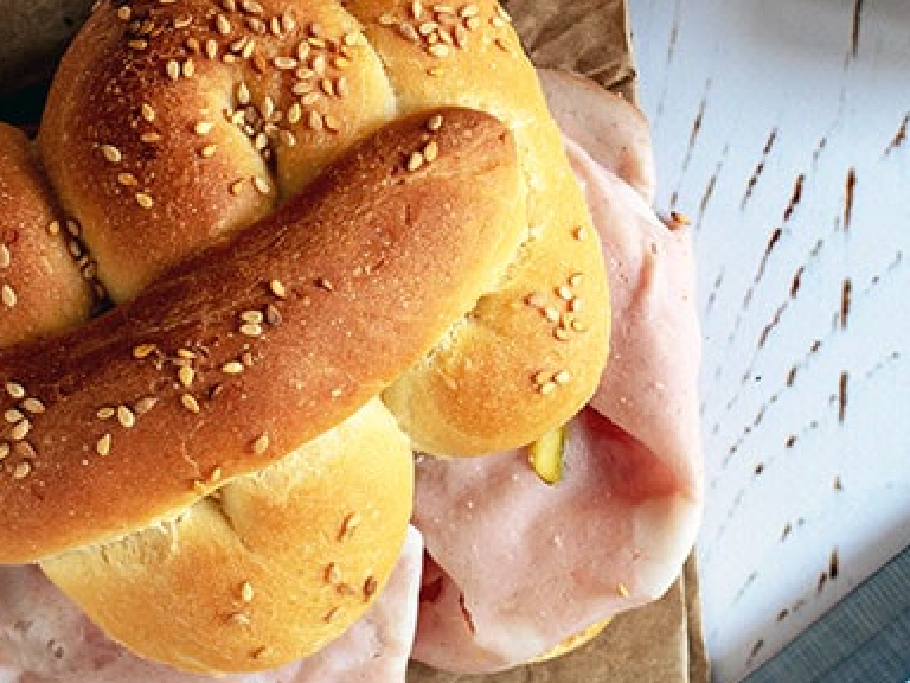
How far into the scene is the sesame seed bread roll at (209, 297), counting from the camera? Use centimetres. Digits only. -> 48.2
